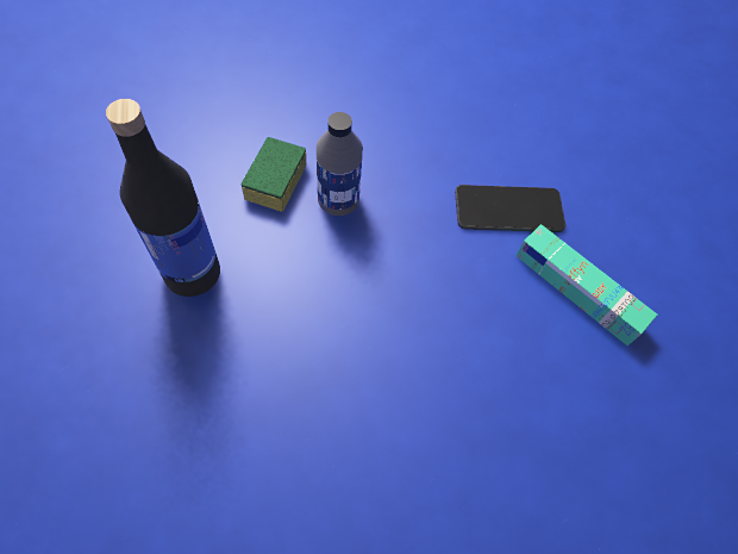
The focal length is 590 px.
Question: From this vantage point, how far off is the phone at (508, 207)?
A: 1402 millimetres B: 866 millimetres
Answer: B: 866 millimetres

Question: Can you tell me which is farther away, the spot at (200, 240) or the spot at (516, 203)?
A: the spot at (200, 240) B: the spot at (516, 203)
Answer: B: the spot at (516, 203)

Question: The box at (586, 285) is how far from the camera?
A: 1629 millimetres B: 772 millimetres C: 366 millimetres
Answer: B: 772 millimetres

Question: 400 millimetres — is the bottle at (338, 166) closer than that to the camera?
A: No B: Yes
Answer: A: No

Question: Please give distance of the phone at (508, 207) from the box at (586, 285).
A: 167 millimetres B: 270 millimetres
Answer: A: 167 millimetres

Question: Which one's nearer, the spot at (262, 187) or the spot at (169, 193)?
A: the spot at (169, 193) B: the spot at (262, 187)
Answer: A: the spot at (169, 193)

